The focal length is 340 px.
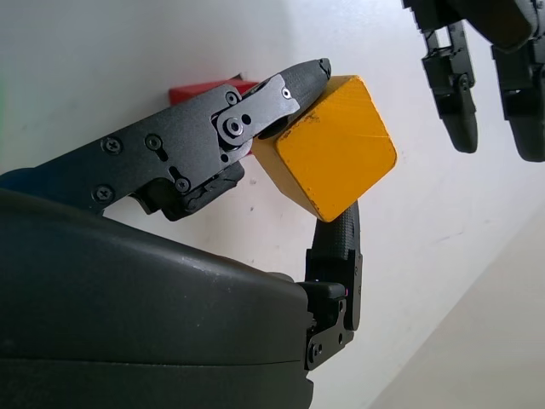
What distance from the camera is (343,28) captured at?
0.305 m

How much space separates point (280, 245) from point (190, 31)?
20.8cm

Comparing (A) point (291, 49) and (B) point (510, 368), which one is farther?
(B) point (510, 368)

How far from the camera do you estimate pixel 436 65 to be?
25.3 cm

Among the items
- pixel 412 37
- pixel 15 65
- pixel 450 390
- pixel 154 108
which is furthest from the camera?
pixel 450 390

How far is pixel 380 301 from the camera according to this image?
0.486 metres

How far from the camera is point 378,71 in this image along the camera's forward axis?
0.346 m

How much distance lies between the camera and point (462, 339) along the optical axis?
602 mm

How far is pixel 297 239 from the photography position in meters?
0.356

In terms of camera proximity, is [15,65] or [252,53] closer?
[15,65]

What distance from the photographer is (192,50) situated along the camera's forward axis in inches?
9.33

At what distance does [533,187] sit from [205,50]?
74.7 centimetres

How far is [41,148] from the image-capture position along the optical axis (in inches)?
8.04

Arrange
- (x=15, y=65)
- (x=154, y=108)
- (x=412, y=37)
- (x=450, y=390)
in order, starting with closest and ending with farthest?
(x=15, y=65), (x=154, y=108), (x=412, y=37), (x=450, y=390)

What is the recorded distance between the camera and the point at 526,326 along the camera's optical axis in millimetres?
594

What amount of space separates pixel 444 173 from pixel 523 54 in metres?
0.285

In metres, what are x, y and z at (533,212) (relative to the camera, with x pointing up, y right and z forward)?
(-0.016, 0.569, 0.742)

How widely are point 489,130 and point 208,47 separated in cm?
46.3

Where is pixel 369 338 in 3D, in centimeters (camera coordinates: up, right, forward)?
(-20.0, 13.5, 50.1)

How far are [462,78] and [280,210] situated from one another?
188 millimetres

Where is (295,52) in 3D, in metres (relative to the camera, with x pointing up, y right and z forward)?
(0.131, 0.014, 0.286)

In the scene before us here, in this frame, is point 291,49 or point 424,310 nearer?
point 291,49

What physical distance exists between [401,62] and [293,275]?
260 millimetres
